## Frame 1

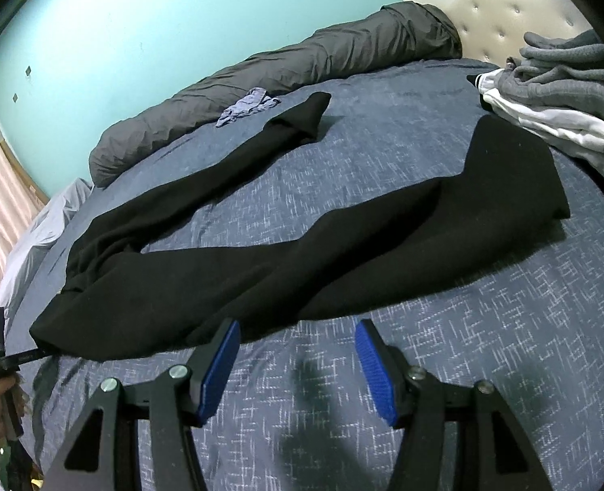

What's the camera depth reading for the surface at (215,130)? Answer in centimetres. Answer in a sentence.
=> That's 73.2 cm.
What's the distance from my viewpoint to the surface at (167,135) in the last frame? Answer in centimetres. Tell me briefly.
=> About 81.9 cm.
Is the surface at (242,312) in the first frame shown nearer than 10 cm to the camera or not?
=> nope
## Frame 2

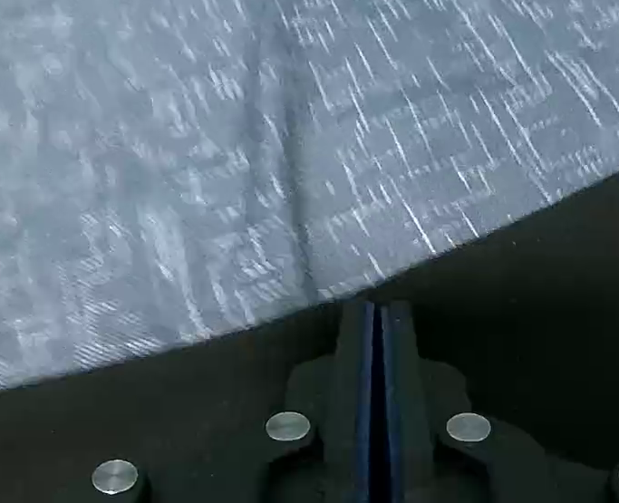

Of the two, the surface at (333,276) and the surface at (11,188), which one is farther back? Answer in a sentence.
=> The surface at (11,188) lies farther out.
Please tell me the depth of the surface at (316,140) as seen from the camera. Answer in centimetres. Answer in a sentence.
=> It's roughly 14.5 cm from the lens.
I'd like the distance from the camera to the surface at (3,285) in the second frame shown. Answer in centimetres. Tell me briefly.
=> Maybe 14.2 cm.
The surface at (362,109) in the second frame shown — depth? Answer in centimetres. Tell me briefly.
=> Somewhere near 14.7 cm.
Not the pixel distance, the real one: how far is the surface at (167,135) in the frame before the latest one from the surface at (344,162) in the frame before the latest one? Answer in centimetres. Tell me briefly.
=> Straight line: 84.3 cm.
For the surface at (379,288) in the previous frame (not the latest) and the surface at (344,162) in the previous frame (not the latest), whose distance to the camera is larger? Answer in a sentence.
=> It would be the surface at (344,162) in the previous frame (not the latest).
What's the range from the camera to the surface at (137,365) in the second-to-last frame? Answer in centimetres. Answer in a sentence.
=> The camera is 18.6 cm from the surface at (137,365) in the second-to-last frame.
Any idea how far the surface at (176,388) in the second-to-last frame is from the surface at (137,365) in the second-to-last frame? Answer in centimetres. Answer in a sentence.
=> I get 19.1 cm.
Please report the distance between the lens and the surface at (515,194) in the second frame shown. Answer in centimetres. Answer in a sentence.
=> I'd estimate 13.1 cm.
